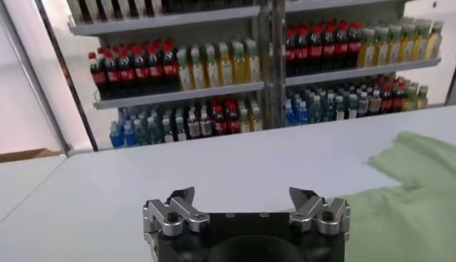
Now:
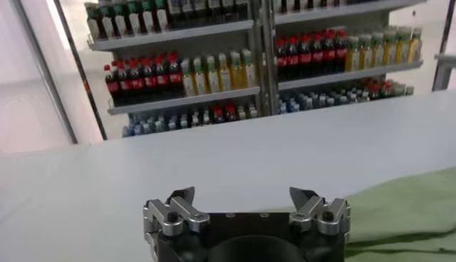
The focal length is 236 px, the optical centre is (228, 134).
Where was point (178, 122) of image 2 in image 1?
[173, 118]
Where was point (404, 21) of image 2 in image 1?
[421, 13]
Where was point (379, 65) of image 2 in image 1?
[394, 62]
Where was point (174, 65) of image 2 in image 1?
[169, 55]
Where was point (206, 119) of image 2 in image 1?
[204, 115]
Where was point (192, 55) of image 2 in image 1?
[189, 44]
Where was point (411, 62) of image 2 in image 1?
[428, 59]
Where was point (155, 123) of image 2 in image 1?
[147, 119]
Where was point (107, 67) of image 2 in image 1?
[93, 56]
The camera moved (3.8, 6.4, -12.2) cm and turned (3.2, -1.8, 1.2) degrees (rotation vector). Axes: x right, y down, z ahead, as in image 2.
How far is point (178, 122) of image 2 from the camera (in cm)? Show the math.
In image 1: (173, 118)
Lens distortion: small
Corrected for the turn = (173, 118) rotated by (-3.2, 1.8, -1.2) degrees = (181, 132)
Shift in y = 132 - 122 = 10 px
Pixels from centre = 132 - 134 = -2 px
Depth = (focal length × move down - pixels from centre × move ahead) / shift = (236 × 6.4 - (-2) × (-12.2)) / 10 = (1510.4 - 24.4) / 10 = 1486 / 10 = 148.6 cm
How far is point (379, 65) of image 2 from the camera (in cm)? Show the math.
In image 1: (394, 62)
Lens distortion: small
Corrected for the turn = (394, 62) rotated by (-3.2, 1.8, -1.2) degrees = (401, 71)
Shift in x = 401 - 379 = 22 px
Pixels from centre = 401 - 228 = 173 px
Depth = (focal length × move right - pixels from centre × move ahead) / shift = (236 × 3.8 - 173 × (-12.2)) / 22 = (896.8 - (-2110.6)) / 22 = 3007.4 / 22 = 136.7 cm
